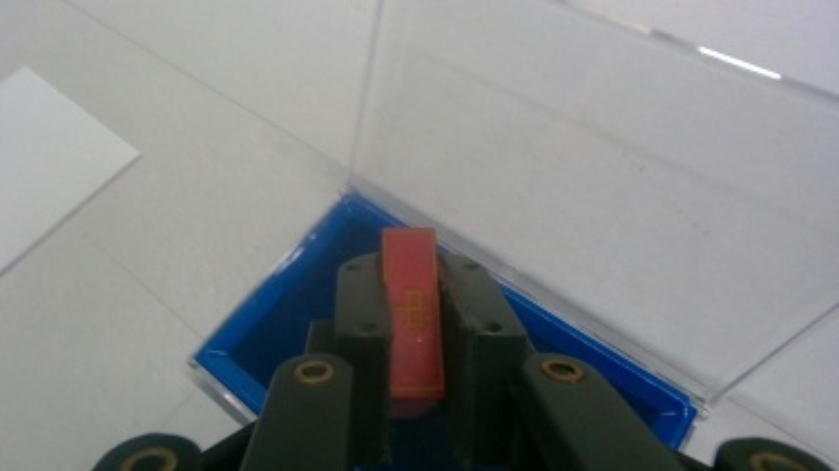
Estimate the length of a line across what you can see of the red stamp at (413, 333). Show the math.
True span ≈ 3.9 cm
Endpoints: (408, 227), (417, 408)
Apparent span = √((417 − 408)² + (408 − 227)²) = 181 px
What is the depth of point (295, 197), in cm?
20.6
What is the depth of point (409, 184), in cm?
20.3
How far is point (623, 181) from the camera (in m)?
0.194
